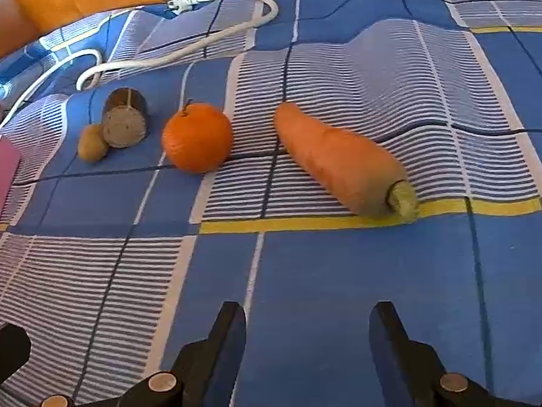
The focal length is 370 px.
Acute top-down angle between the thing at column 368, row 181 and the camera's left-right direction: 57 degrees
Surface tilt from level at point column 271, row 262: 0 degrees
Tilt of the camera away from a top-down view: 43 degrees
